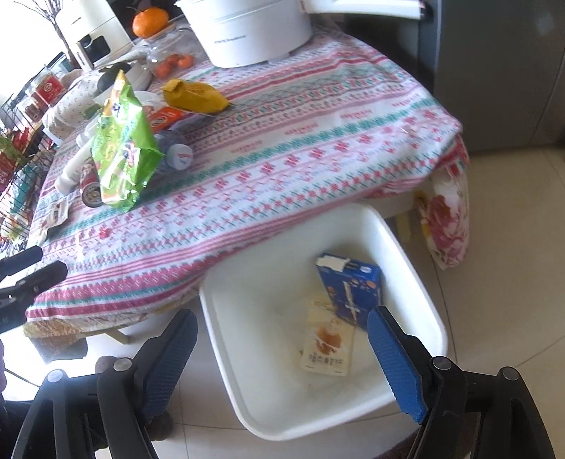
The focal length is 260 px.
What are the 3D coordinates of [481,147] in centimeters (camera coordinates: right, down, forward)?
(51.2, -23.6, 51.5)

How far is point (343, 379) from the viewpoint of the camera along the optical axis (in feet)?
1.412

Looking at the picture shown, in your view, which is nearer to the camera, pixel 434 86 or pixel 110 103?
pixel 110 103

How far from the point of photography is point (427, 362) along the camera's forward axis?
0.061 m

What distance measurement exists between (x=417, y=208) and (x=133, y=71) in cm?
68.3

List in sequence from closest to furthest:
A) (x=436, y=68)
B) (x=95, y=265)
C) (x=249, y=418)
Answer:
1. (x=249, y=418)
2. (x=95, y=265)
3. (x=436, y=68)

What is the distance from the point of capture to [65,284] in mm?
295

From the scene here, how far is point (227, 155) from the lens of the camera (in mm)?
320

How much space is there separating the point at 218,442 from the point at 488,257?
73.3 centimetres

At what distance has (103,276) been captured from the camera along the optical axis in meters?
0.286

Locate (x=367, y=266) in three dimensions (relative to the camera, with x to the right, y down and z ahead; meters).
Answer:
(0.113, 0.039, 0.345)

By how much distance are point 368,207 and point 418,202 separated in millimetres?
160

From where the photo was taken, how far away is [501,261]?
1.489 ft

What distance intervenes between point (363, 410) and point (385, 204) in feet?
0.888

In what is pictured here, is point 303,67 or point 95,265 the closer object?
point 95,265

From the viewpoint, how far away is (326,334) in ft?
1.537

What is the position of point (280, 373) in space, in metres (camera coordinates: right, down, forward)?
(-0.006, 0.212, 0.376)

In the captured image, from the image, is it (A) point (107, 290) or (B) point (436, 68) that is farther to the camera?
(B) point (436, 68)

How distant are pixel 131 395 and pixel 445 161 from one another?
1.063 ft

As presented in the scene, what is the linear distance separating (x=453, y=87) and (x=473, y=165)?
0.287m

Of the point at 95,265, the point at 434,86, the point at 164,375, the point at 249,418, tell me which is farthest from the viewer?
the point at 434,86

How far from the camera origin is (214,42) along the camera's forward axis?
14.42 inches

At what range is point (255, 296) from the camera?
396 mm
